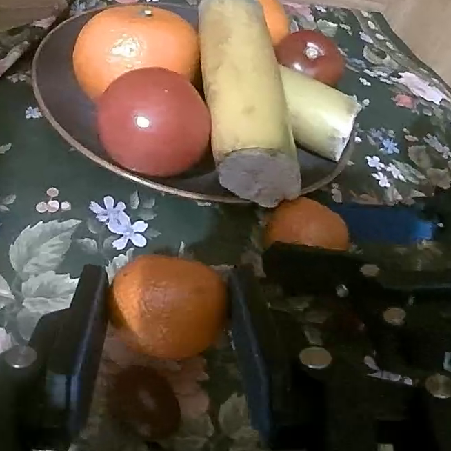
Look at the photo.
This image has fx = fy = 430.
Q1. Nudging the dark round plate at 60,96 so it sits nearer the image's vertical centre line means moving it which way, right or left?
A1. right

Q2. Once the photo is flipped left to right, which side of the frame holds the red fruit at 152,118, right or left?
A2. right

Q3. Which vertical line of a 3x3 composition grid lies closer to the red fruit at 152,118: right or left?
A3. left

